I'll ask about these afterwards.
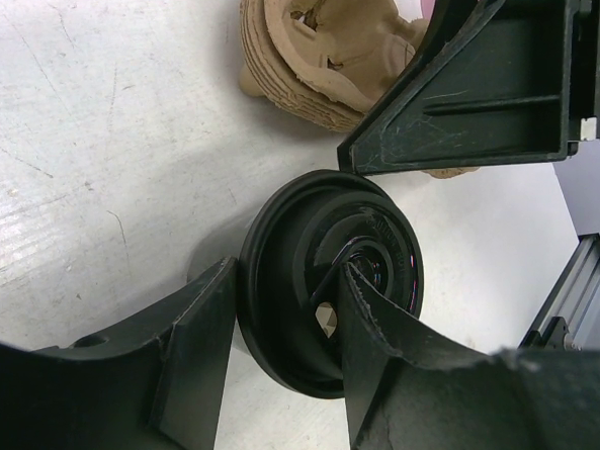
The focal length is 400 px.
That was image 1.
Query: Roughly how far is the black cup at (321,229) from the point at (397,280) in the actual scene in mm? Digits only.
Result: 46
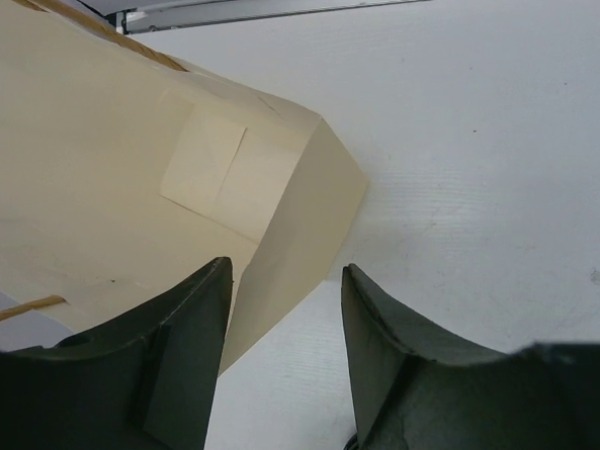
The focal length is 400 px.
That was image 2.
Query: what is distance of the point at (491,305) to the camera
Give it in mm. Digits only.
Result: 378
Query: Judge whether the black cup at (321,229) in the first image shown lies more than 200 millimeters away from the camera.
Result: no
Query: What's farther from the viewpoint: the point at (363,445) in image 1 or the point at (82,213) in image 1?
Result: point at (82,213) in image 1
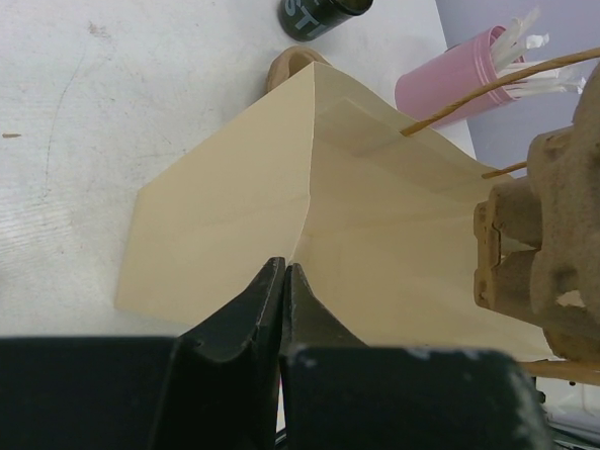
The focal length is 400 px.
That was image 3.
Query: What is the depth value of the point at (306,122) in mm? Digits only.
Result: 166
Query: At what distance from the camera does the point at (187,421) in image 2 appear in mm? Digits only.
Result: 96
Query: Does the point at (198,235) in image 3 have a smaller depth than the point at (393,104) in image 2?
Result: yes
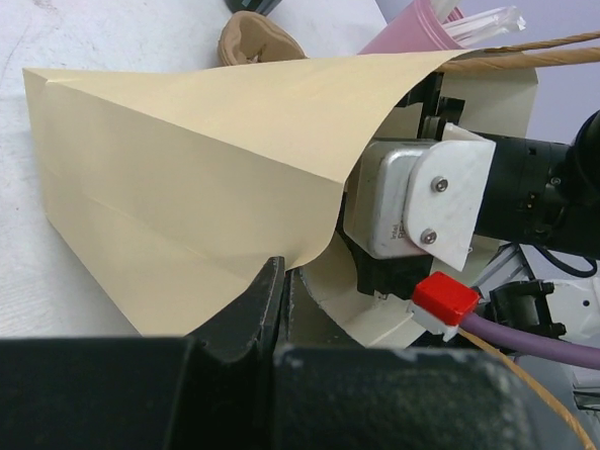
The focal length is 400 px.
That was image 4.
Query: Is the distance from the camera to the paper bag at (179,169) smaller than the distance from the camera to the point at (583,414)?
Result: yes
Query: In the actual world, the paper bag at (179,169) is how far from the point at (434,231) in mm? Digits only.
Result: 104
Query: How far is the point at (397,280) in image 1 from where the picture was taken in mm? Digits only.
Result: 164
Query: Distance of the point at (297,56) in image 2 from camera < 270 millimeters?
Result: no
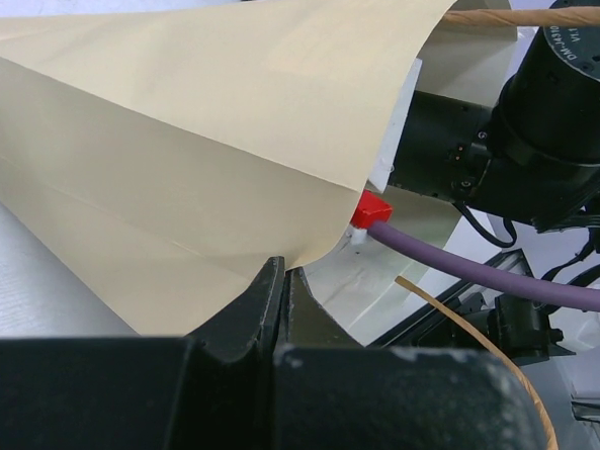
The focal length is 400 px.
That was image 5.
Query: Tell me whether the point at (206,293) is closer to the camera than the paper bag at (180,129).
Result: no
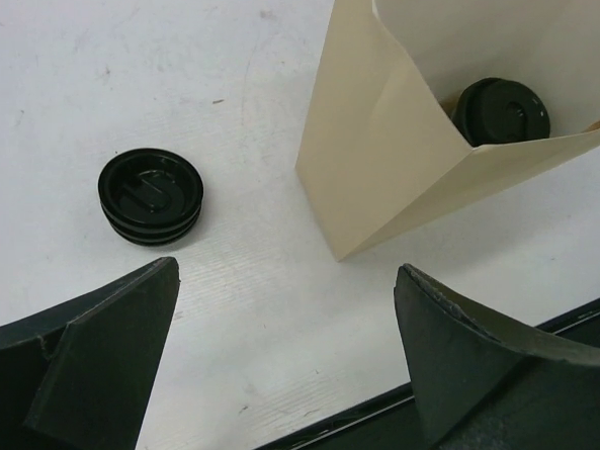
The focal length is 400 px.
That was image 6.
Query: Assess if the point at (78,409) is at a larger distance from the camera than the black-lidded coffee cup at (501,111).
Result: no
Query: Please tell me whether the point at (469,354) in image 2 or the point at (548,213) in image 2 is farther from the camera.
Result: point at (548,213) in image 2
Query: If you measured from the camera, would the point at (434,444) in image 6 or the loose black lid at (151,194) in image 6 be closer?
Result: point at (434,444) in image 6
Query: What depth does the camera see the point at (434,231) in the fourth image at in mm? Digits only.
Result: 141
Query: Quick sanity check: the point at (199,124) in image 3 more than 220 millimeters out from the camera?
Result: yes
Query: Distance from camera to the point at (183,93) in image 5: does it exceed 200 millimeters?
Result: no
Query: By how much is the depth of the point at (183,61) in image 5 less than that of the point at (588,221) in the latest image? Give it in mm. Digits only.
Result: 308
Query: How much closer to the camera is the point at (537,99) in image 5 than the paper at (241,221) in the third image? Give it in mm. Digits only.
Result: 32
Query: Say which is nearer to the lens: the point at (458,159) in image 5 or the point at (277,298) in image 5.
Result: point at (277,298) in image 5
